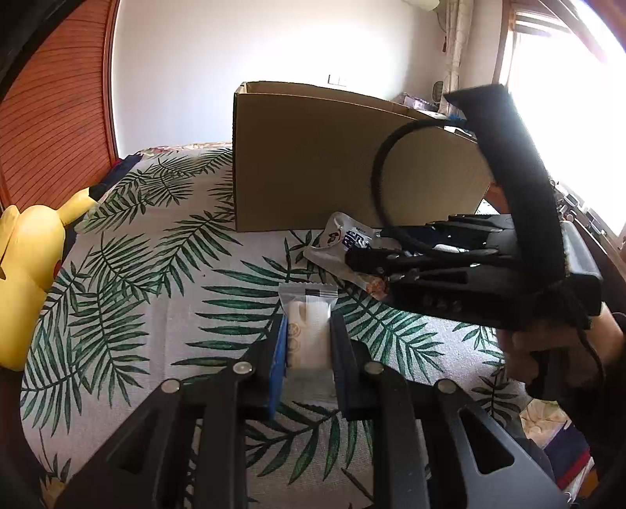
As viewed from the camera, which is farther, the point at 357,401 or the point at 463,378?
the point at 463,378

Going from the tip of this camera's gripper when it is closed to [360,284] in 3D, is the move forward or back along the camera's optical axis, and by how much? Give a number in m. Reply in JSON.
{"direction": "forward", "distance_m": 0.041}

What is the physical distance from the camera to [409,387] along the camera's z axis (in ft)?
0.23

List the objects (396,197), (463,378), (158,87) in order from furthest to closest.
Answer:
(158,87) → (396,197) → (463,378)

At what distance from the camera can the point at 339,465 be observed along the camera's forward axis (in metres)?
0.09

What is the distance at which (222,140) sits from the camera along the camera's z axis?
1.74m

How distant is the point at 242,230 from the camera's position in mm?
208

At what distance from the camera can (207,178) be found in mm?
281

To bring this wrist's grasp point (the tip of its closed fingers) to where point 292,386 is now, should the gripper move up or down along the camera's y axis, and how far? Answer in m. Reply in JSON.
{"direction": "down", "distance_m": 0.036}

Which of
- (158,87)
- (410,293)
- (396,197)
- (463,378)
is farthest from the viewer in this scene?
(158,87)

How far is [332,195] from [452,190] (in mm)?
144

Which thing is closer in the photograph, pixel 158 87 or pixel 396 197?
pixel 396 197

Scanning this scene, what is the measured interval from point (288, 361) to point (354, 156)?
155 mm

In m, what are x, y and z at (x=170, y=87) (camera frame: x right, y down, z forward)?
(-1.095, -1.342, 1.266)

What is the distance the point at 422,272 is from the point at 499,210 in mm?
1387

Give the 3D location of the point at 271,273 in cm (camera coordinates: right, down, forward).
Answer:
(-3.0, 1.0, 18.0)

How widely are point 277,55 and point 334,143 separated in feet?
6.25

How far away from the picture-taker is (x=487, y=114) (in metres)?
0.06

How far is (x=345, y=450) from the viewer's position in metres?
0.10

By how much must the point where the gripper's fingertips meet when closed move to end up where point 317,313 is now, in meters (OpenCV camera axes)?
(0.003, -0.008, -0.012)

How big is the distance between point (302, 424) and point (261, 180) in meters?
0.17

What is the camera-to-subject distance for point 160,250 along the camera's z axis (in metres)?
0.18

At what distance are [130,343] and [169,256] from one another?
8.2 cm

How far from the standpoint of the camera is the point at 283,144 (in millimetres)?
158

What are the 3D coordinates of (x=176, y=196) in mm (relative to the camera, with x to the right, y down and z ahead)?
(-157, -74, 242)

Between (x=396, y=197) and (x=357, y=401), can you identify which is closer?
(x=357, y=401)

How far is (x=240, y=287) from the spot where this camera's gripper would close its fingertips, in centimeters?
6.3
